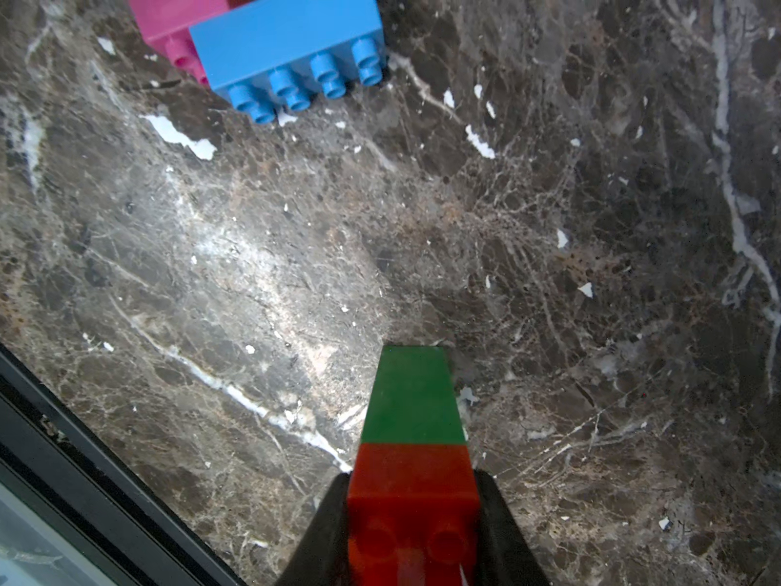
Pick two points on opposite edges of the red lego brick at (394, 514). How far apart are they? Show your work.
True size ≈ 3.1 cm
Edges: (348, 514), (478, 514)
Size in pixels = 478 - 348 = 130 px
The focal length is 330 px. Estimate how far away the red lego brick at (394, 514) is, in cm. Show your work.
Distance from the camera = focal length × true size / size in pixels = 330 × 3.1 / 130 = 7.9 cm
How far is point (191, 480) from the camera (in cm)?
18.4
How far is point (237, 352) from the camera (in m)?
0.168
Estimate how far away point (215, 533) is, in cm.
19.1
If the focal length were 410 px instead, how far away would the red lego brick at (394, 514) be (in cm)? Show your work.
Distance from the camera = focal length × true size / size in pixels = 410 × 3.1 / 130 = 9.8 cm
